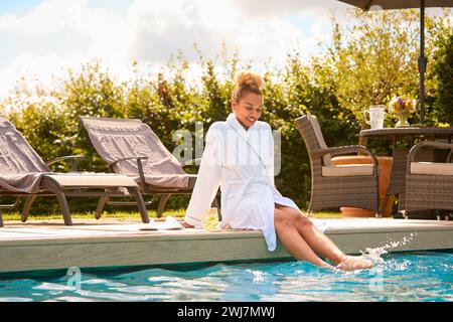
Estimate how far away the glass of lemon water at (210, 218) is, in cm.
495.7
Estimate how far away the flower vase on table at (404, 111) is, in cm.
780.1
